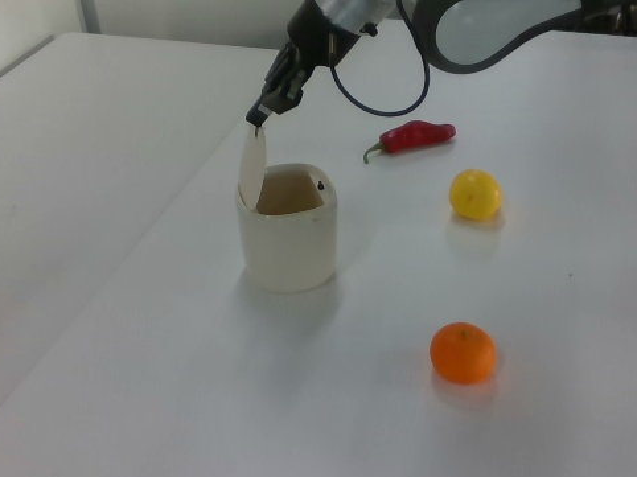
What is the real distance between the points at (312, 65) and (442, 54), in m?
0.173
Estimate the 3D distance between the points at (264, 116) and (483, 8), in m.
0.319
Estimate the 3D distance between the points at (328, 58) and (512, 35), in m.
0.215
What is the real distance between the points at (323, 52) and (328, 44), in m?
0.011
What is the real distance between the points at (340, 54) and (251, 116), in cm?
14.4
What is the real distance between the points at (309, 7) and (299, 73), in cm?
7.4
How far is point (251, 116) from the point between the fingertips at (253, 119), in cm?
1.7
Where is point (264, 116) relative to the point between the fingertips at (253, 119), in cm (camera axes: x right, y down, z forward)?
1.5, 0.0, -2.1
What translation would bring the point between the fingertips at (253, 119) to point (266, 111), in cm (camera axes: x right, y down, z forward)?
1.7, -0.6, -2.6
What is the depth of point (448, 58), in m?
0.779
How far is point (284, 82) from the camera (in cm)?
92.9
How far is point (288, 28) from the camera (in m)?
0.905
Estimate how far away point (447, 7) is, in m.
0.753
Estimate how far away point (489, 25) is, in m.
0.752
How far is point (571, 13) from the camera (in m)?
0.755
